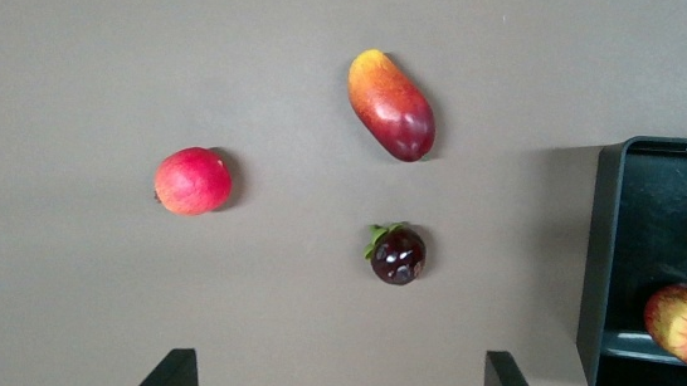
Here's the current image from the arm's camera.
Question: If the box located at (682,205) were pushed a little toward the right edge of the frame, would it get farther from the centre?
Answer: Yes.

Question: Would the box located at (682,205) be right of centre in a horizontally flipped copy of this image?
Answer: No.

